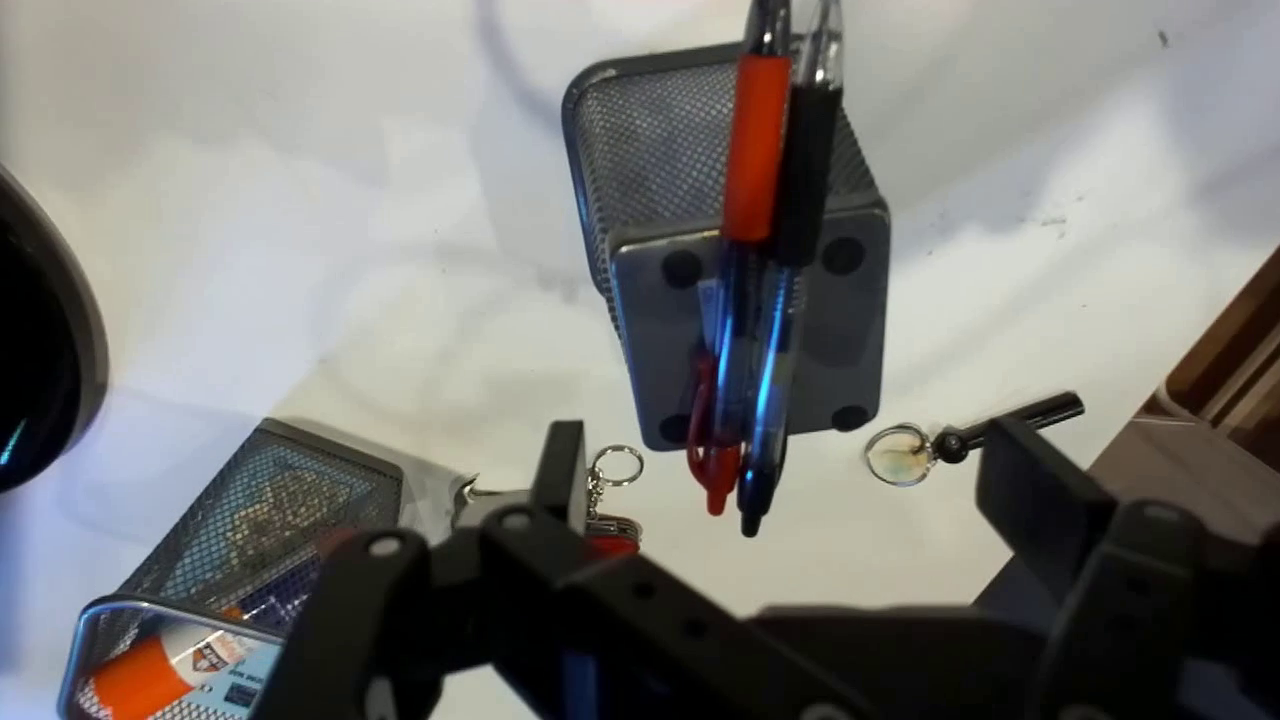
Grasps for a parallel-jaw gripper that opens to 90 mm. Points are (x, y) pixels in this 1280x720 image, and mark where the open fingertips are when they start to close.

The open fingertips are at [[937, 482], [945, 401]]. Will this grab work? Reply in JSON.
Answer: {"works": false, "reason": "slips"}

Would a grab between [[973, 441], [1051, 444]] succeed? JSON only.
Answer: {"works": false, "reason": "misses"}

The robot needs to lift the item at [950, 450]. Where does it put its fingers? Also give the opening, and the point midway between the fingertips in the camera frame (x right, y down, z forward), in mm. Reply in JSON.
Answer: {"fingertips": [[900, 443], [979, 445]], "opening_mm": 40, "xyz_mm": [143, 39, 358]}

